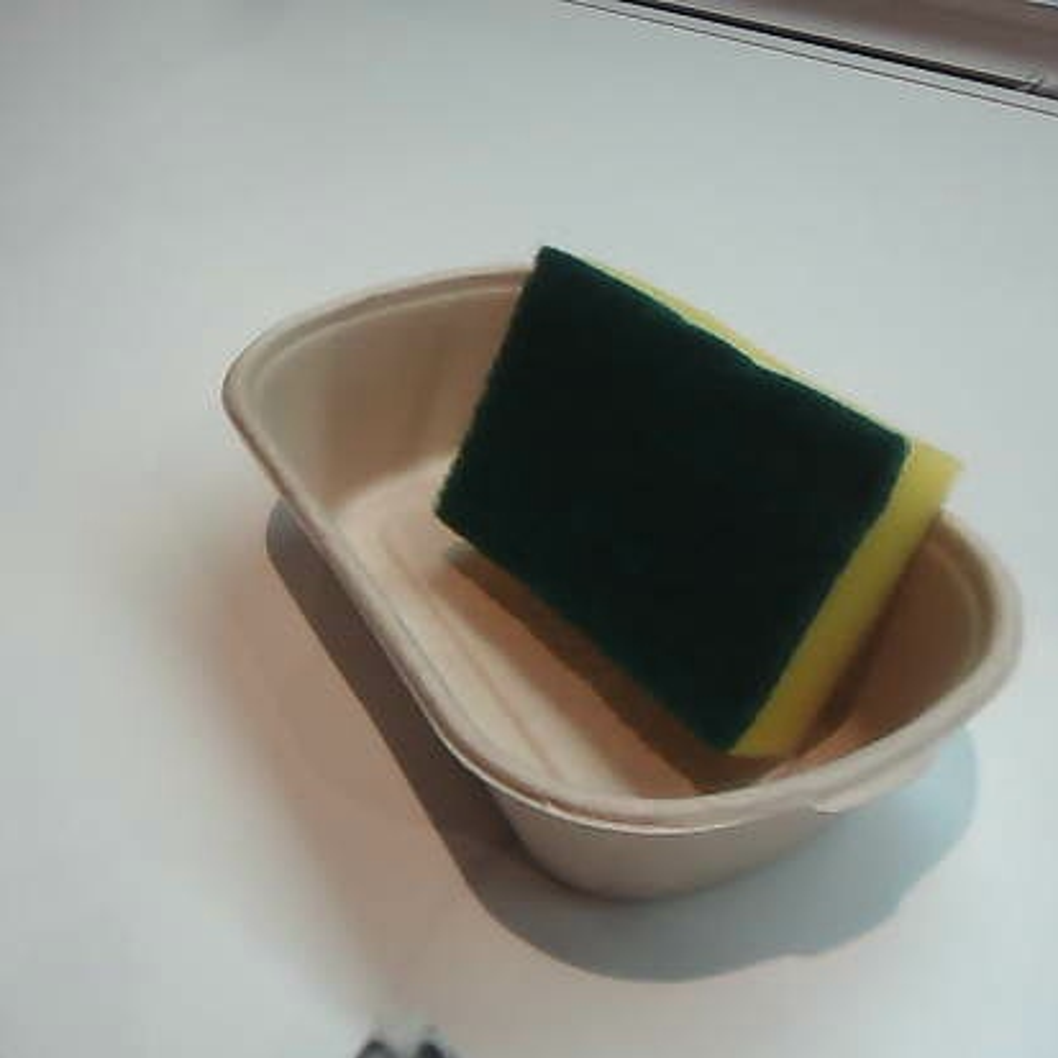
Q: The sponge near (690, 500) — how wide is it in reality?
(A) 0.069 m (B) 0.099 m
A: (A) 0.069 m
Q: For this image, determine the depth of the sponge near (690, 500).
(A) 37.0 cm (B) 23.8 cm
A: (B) 23.8 cm
